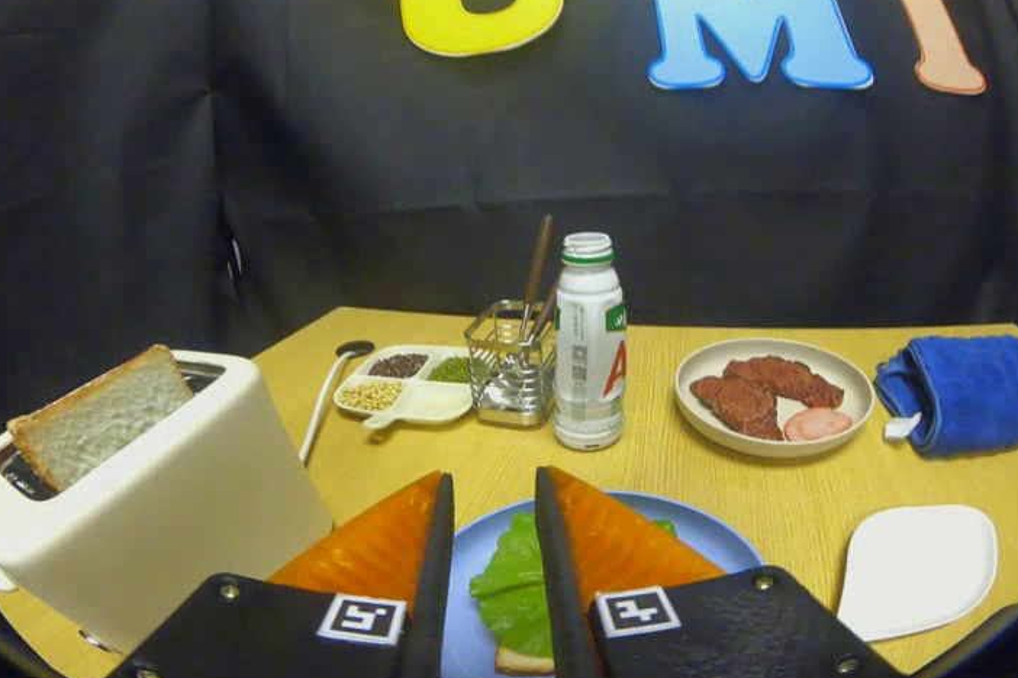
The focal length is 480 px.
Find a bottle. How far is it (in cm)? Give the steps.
Location: (588, 341)
Opposite edges: (555, 340), (625, 342)
Apparent size = sqrt((625 - 555)^2 + (342 - 340)^2) = 70 px
Physical size: about 5.4 cm
Distance from the camera = focal length * physical size / apparent size = 480 * 5.4 / 70 = 37.0 cm
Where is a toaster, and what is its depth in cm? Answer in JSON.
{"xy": [152, 503], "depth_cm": 14.1}
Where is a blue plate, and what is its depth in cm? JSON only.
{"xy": [704, 539], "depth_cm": 23.6}
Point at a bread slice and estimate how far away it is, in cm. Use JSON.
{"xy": [99, 417], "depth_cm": 15.4}
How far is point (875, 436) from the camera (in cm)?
30.3
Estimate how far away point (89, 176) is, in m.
0.593
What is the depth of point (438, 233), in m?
0.762
